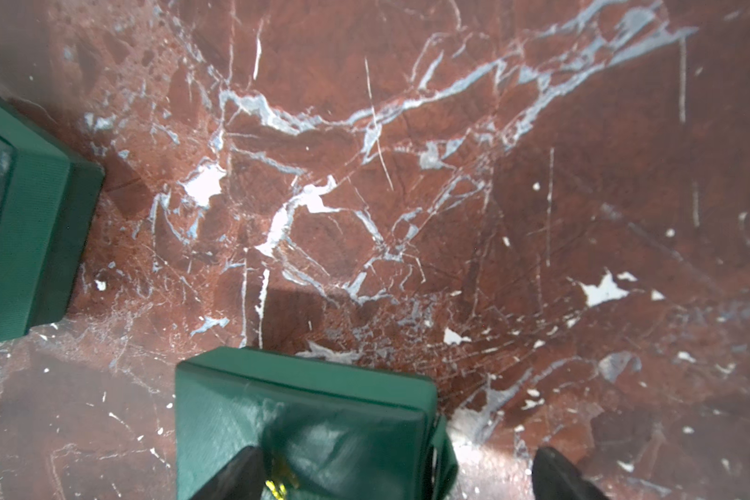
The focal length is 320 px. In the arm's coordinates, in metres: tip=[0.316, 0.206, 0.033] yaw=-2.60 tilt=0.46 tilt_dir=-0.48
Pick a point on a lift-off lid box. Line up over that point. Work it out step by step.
Lift-off lid box: pixel (307, 435)
Going straight down, the gripper lands at: (396, 459)
Error right in the image ≈ -0.024 m
Error up in the image ≈ 0.009 m
Image right, in the arm's axes = (cos(yaw), sin(yaw)) = (cos(-2.60), sin(-2.60)) = (-0.857, -0.516)
Image up, in the arm's axes = (-sin(yaw), cos(yaw)) = (0.516, -0.857)
Move = error right × image right + error up × image up = -0.024 × (-0.857, -0.516) + 0.009 × (0.516, -0.857) = (0.025, 0.005) m
Goal = tip + move = (0.316, 0.206) + (0.025, 0.005) = (0.341, 0.211) m
Length of the move = √(0.025² + 0.005²) = 0.025 m
Lined up before the move (within 0.02 m)? 0.025 ≥ 0.02, so no
